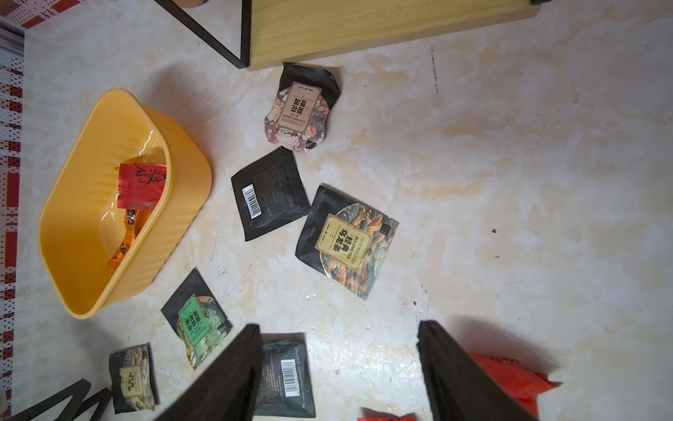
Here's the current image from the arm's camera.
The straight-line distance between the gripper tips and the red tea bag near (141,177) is 0.33m.
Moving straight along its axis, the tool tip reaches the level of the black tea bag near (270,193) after 0.19m.
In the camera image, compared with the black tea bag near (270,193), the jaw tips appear lower.
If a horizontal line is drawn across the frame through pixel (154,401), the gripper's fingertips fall above it.
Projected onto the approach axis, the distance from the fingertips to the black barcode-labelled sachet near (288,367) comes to 0.10m.
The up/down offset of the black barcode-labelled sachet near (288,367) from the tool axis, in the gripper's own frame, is 0.17m down.
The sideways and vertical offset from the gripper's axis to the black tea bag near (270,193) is 0.08m to the left and 0.02m down.
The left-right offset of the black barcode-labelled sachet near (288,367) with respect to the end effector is 0.06m to the left.
